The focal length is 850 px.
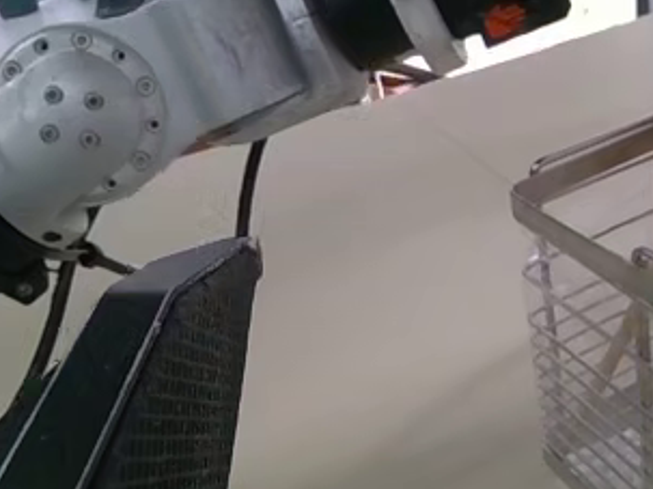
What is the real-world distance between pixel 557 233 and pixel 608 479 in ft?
0.44

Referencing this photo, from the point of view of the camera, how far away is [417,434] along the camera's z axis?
1.301ft

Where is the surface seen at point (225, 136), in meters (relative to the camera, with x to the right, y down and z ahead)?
(-0.031, -0.034, 0.269)

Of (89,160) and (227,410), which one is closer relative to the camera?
(227,410)

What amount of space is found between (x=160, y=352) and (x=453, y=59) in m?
0.19

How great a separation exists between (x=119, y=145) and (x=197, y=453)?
0.612ft

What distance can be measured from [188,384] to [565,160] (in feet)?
0.70

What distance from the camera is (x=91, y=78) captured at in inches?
9.68

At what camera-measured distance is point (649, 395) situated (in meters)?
0.27

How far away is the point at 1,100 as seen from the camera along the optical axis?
250mm

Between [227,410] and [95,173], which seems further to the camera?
[95,173]

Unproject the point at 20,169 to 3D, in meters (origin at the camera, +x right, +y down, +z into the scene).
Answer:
(-0.088, -0.022, 0.251)

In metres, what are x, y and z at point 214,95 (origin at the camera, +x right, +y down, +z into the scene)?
(-0.033, -0.044, 0.254)

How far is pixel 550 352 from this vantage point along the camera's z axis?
1.053 feet

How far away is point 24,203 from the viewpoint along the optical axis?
0.26 metres

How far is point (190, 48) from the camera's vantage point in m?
0.25

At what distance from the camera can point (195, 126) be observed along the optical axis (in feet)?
0.84

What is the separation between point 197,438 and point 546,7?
0.19 metres

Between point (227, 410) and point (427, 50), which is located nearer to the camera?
point (227, 410)

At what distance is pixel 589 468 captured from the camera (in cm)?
34.6

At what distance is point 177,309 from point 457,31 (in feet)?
0.60
